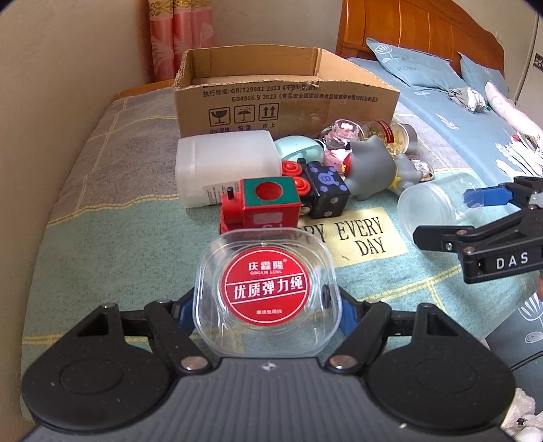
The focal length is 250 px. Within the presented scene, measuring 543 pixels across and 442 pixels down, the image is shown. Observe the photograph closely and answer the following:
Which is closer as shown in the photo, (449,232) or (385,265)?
(449,232)

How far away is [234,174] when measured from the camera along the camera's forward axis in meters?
0.19

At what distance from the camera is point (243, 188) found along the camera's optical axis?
0.16m

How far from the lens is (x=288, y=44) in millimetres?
1176

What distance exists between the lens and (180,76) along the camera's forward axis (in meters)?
0.22

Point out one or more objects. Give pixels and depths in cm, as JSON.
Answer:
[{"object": "white container", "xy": [224, 167], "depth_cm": 18.9}, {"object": "round red label", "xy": [266, 289], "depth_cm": 11.8}, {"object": "black cube car", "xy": [325, 194], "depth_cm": 18.9}, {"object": "open cardboard box", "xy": [285, 92], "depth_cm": 22.0}, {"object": "red toy train", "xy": [261, 204], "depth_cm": 15.2}]

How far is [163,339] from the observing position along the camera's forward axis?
0.229ft

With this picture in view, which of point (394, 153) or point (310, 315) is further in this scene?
point (394, 153)

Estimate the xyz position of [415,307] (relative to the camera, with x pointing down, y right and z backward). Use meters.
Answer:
(0.059, 0.110, -0.160)

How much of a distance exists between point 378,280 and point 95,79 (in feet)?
1.63

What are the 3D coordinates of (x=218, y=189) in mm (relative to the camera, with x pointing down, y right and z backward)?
(-30, -39, -195)

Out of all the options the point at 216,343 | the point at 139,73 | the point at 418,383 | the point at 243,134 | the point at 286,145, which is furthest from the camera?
the point at 139,73

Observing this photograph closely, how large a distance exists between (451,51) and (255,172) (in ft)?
6.36

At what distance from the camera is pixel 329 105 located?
24.2 centimetres

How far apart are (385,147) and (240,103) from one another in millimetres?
138

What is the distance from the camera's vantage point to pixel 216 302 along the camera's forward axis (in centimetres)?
11.5

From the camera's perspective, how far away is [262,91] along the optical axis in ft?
0.70

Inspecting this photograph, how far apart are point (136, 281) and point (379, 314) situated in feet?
0.52
